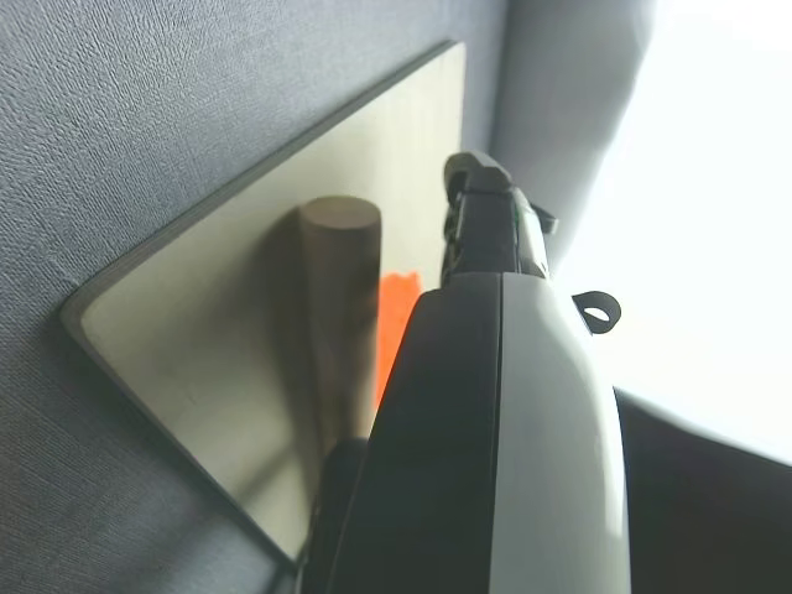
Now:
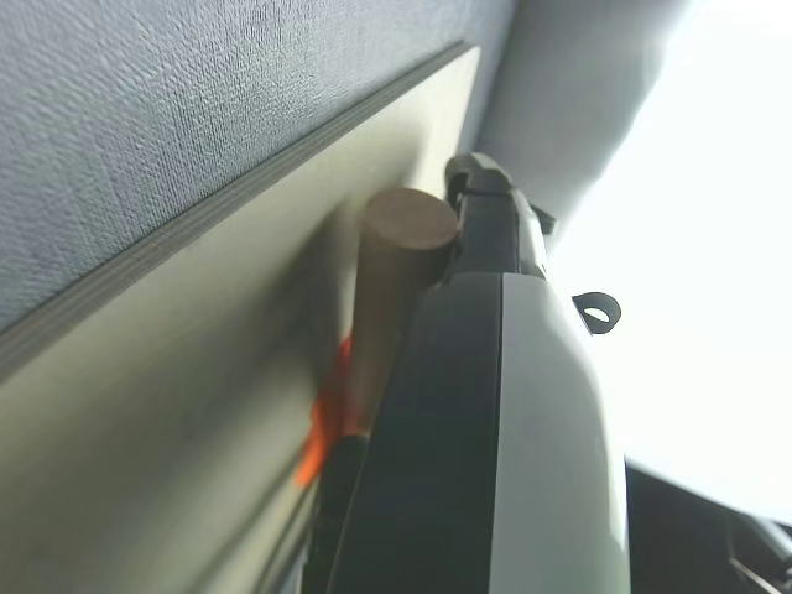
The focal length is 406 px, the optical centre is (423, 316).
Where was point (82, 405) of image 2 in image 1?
[184, 285]
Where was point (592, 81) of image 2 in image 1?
[588, 57]
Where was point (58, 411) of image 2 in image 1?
[172, 284]
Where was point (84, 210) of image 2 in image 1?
[179, 176]
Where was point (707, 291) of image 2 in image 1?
[741, 242]
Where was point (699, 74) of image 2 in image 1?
[691, 33]
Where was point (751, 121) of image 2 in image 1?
[753, 68]
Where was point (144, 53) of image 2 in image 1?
[202, 90]
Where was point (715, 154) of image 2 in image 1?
[722, 104]
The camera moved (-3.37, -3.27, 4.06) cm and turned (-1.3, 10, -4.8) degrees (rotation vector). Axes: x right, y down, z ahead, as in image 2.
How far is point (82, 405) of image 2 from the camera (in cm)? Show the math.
In image 1: (184, 285)
Lens distortion: small
With the camera's turn undone = (184, 285) rotated by (1.3, -10, 4.8) degrees = (80, 245)
Shift in y = 245 - 405 = -160 px
Pixels from centre = 245 - 316 = -71 px
Depth = (focal length * move down - pixels from centre * move ahead) / shift = (406 * (-3.27) - (-71) * 4.06) / (-160) = (-1327.62 - (-288.26)) / (-160) = -1039.36 / (-160) = 6.5 cm
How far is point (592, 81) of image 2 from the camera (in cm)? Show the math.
In image 1: (588, 57)
Lens distortion: small
With the camera's turn undone = (588, 57) rotated by (1.3, -10, 4.8) degrees = (532, 70)
Shift in x = 532 - 592 = -60 px
Pixels from centre = 532 - 423 = 109 px
Depth = (focal length * move right - pixels from centre * move ahead) / shift = (406 * (-3.37) - 109 * 4.06) / (-60) = (-1368.22 - 442.54) / (-60) = -1810.76 / (-60) = 30.2 cm
